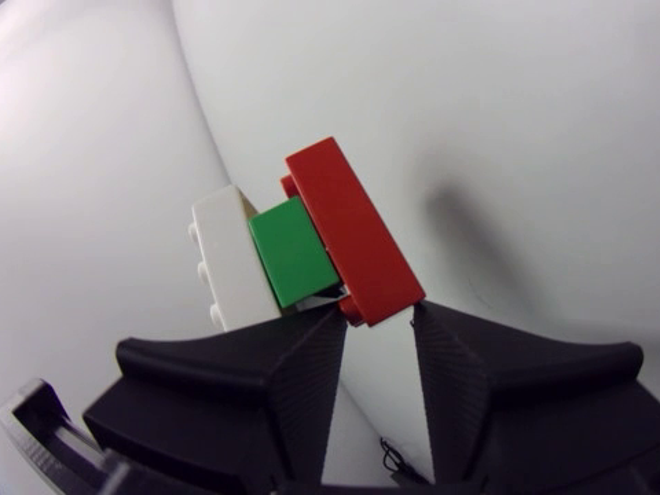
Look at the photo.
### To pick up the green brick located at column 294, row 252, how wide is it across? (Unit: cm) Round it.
Looks like 2 centimeters.

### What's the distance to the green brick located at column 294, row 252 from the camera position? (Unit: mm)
It's about 97 millimeters away.

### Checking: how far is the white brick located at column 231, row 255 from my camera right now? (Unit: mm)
It's roughly 96 millimeters from the lens.

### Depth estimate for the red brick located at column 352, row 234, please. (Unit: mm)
The depth is 99 millimeters.

